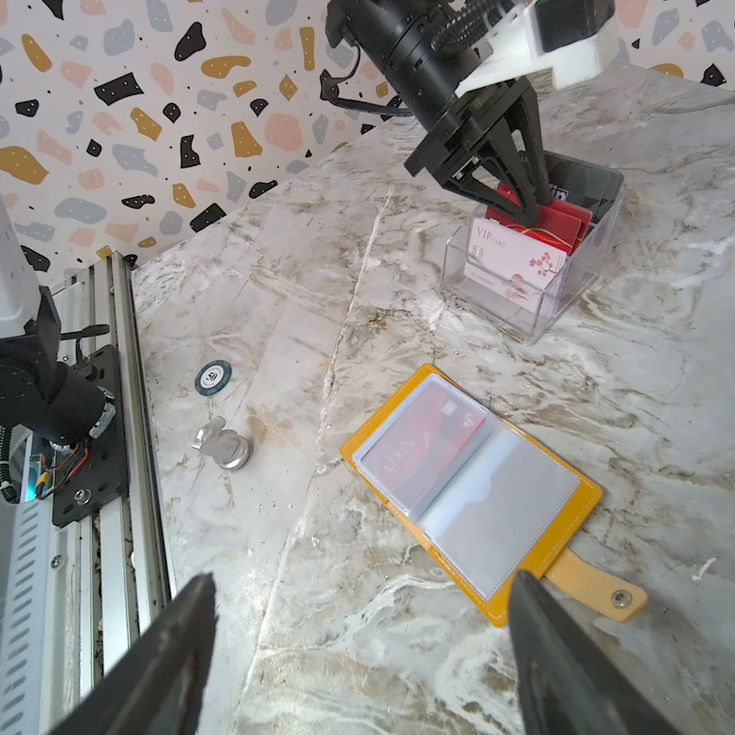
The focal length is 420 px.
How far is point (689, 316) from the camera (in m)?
0.325
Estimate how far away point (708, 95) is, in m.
0.465
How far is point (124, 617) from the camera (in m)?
0.317
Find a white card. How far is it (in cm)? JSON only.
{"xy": [523, 262], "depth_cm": 35.2}
